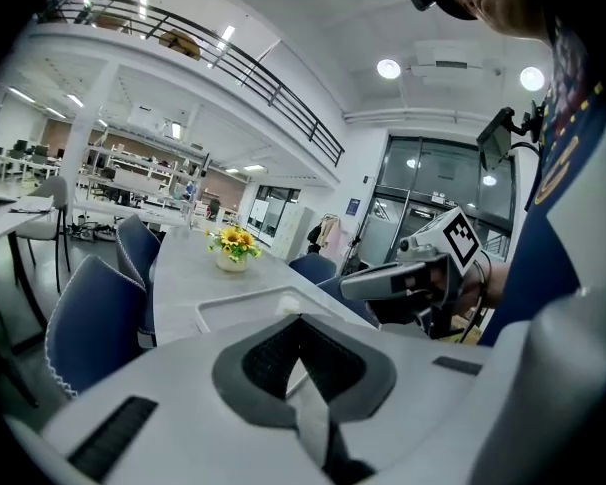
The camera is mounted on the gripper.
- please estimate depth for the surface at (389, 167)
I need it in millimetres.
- 3672 mm
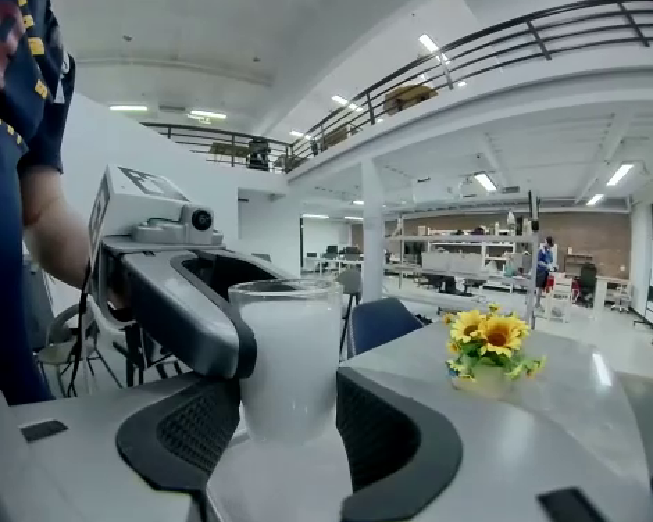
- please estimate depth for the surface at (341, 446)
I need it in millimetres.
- 247 mm
